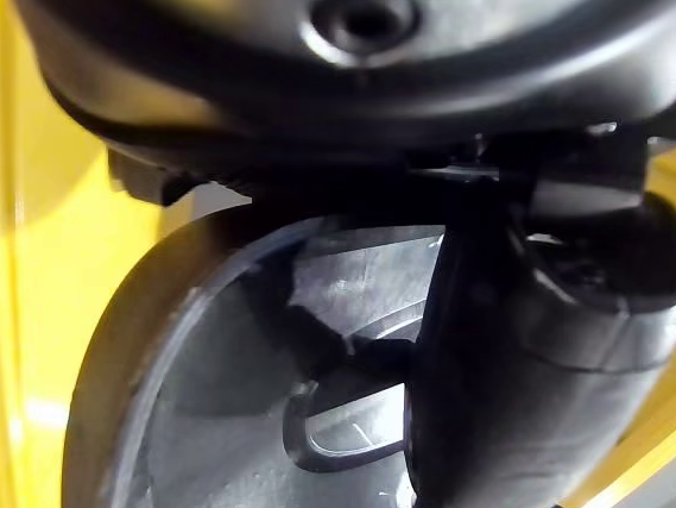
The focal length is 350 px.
Between the surface at (108, 23) and the surface at (482, 490), the one that lies farther from the camera is the surface at (482, 490).
The range from the camera to the surface at (228, 422) is eighty-six millimetres.
Along the camera's viewing axis, the surface at (141, 438) is sixty-five millimetres out.
The picture puts the surface at (266, 31) at a depth of forty-three millimetres.
The depth of the surface at (582, 446) is fifty-seven millimetres.
